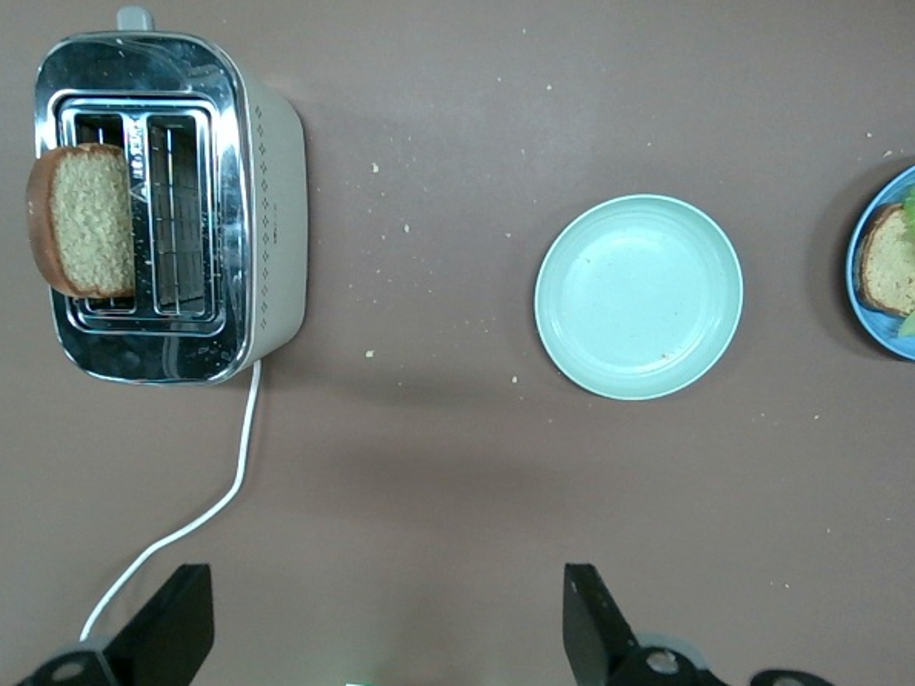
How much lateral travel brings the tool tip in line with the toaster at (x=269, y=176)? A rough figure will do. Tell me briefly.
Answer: Probably 11 centimeters to the left.
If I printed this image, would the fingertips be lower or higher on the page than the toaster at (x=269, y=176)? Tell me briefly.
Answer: In the image, the fingertips appear lower than the toaster at (x=269, y=176).
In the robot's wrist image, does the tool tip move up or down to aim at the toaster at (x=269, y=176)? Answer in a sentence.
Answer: Go up to aim at the toaster at (x=269, y=176).
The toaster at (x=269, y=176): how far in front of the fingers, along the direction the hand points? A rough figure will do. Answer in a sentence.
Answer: That'd be 31 centimeters.
